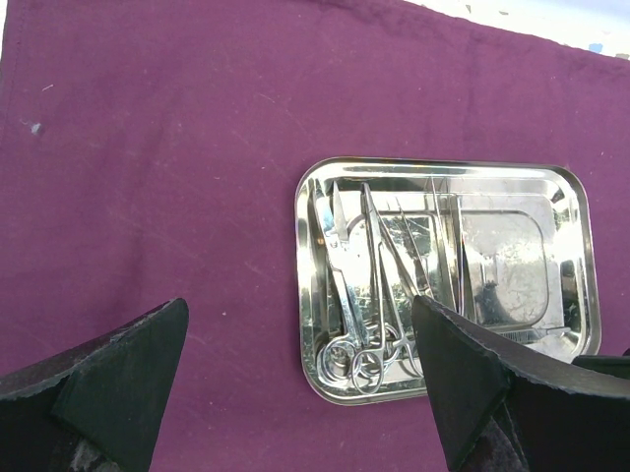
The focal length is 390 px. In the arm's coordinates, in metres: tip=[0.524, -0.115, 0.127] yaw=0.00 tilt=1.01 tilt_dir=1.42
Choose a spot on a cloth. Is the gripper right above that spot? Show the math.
Cloth: pixel (164, 123)
Spot straight below the gripper: (268, 299)
Offset right in the picture ~ -0.069 m
Offset up in the picture ~ 0.112 m
Picture right, in the arm's axes = (cos(yaw), sin(yaw)) = (cos(0.00), sin(0.00)) = (1.000, 0.000)
Picture up, in the arm's axes = (-sin(yaw), cos(yaw)) = (0.000, 1.000)
Move = offset right * picture right + offset up * picture up = -0.069 * (1.000, 0.000) + 0.112 * (0.000, 1.000) = (-0.069, 0.112) m
Goal = tip + move = (0.524, -0.115) + (-0.069, 0.112) = (0.455, -0.003) m
Length of the move = sqrt((-0.069)**2 + 0.112**2) = 0.132 m
Lined up (within 0.02 m)? 0.132 >= 0.02, so no
